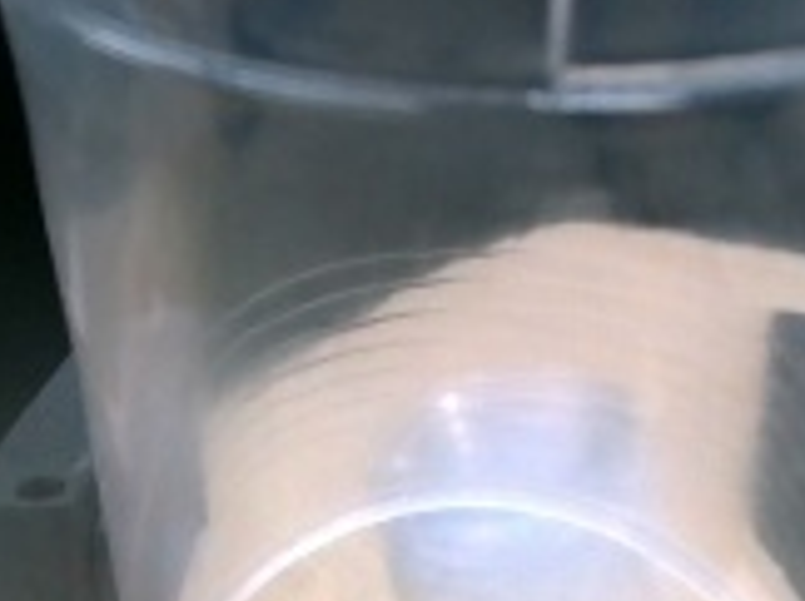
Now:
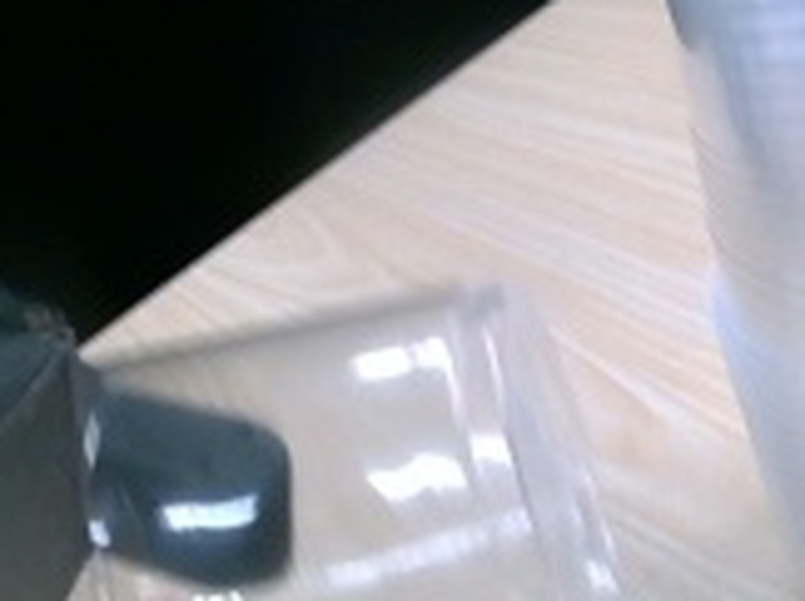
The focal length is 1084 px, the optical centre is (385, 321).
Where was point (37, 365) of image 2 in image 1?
on the gripper
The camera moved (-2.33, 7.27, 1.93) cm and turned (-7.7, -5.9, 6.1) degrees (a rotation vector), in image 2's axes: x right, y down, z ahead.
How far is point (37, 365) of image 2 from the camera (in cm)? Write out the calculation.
Same point in image 1: it moves with the camera, so can't triangulate
Depth by eye: about 9.3 cm
